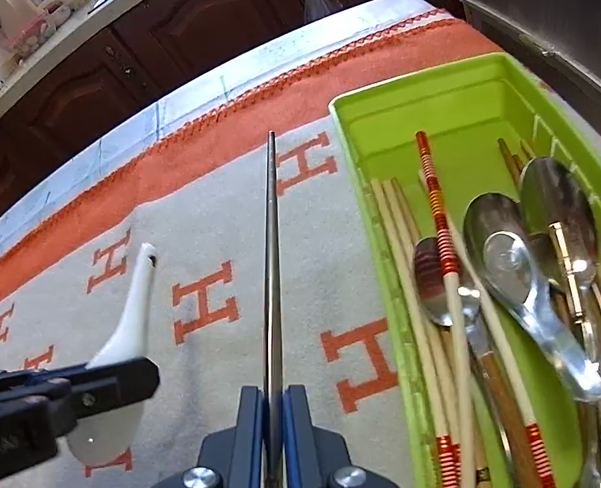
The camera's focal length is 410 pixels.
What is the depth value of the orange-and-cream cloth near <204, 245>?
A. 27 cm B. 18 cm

A

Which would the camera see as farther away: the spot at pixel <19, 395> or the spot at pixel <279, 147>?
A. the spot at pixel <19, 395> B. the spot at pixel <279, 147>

B

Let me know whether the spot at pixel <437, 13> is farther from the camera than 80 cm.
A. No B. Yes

A

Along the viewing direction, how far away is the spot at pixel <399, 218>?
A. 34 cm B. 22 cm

B

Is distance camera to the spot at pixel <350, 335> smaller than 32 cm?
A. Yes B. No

A

